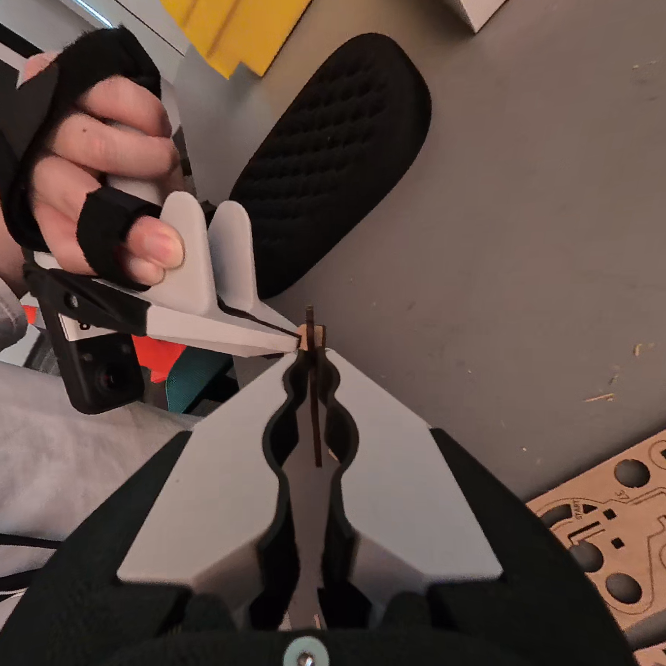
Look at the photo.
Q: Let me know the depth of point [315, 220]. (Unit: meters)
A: 0.279 m
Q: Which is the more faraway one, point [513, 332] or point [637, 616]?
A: point [513, 332]
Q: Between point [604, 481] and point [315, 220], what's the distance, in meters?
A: 0.217 m
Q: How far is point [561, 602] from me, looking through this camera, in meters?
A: 0.057 m
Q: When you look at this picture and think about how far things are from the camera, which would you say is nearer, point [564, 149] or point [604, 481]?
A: point [604, 481]
